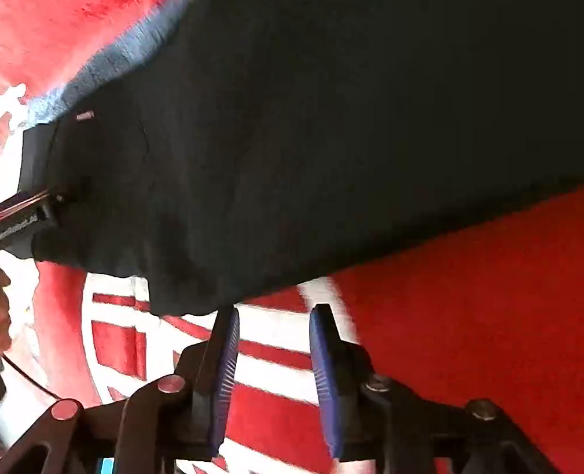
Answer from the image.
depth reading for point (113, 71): 24.9 cm
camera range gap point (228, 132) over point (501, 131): 6.9 cm
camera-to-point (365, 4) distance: 14.0 cm
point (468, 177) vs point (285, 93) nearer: Point (468, 177)
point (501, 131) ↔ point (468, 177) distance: 2.2 cm
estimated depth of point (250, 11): 17.1 cm
